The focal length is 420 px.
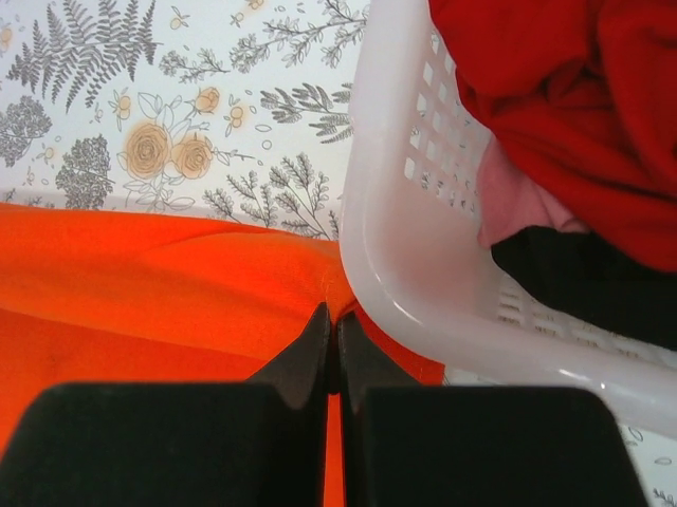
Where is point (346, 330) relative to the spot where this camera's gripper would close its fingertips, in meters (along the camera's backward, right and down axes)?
(0.036, 0.003, 0.000)

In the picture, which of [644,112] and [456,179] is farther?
[456,179]

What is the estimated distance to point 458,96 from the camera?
149mm

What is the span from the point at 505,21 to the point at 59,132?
33.5 centimetres

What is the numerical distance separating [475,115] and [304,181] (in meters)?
0.126

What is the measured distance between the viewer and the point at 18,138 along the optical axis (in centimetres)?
33.4

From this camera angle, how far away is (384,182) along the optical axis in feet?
0.402

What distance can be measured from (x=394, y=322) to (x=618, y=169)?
2.89 inches

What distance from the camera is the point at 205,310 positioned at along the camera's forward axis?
0.210 meters

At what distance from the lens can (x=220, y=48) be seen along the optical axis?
0.272 metres

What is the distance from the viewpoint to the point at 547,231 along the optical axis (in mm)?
134

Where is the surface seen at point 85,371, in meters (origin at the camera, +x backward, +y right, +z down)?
(-0.290, -0.179, 0.080)

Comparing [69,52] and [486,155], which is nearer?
[486,155]

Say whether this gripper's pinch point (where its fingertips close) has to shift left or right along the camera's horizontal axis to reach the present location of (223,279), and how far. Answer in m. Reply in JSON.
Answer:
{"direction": "left", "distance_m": 0.055}

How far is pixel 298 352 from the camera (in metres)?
0.097

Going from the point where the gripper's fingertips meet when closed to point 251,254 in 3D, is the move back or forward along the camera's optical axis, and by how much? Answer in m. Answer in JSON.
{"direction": "forward", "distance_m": 0.049}

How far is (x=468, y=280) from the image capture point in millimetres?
146

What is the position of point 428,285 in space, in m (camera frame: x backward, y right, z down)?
(-0.125, 0.027, 0.008)

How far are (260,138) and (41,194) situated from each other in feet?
0.645

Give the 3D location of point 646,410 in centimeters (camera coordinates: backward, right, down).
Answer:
(-9.6, 7.2, 3.5)

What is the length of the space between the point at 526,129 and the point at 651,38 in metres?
0.035

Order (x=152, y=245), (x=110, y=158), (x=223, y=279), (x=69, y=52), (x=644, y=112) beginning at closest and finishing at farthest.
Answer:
(x=644, y=112), (x=223, y=279), (x=152, y=245), (x=110, y=158), (x=69, y=52)

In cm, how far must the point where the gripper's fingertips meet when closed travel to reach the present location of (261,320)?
5.9

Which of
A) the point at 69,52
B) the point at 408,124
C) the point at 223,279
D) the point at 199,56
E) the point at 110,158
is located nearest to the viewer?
the point at 408,124

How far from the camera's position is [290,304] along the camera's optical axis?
0.188 m

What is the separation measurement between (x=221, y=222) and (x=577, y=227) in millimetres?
182

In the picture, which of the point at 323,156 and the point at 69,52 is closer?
the point at 323,156
